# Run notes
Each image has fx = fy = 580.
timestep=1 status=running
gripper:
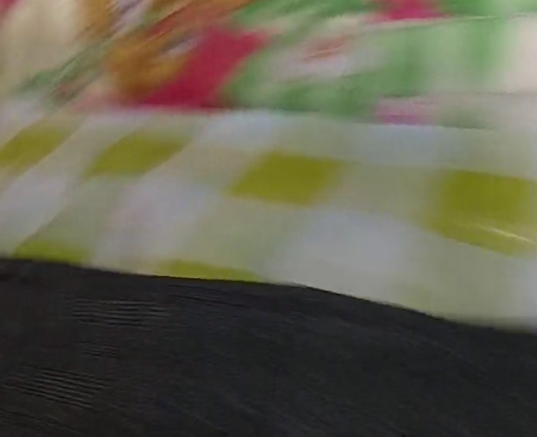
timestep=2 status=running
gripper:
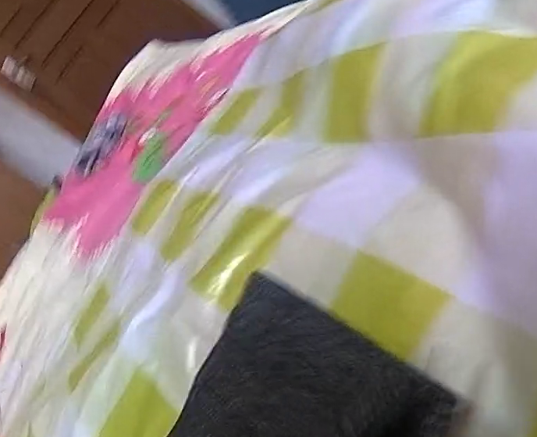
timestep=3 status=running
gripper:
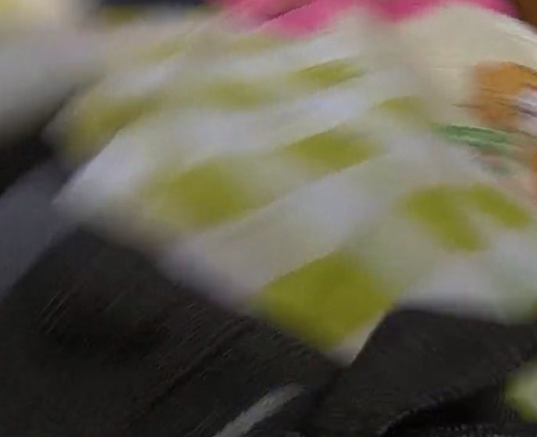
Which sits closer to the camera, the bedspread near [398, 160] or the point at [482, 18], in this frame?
The bedspread near [398, 160]

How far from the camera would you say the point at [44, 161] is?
0.312 meters

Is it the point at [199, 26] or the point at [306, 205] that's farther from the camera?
The point at [199, 26]

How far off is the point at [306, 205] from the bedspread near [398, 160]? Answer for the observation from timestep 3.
0.088 meters

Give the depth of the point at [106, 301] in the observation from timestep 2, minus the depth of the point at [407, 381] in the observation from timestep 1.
0.228 meters

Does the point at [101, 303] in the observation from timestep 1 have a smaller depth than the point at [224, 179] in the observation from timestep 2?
Yep

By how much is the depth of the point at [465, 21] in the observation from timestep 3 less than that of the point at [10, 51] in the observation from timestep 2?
1.598 meters

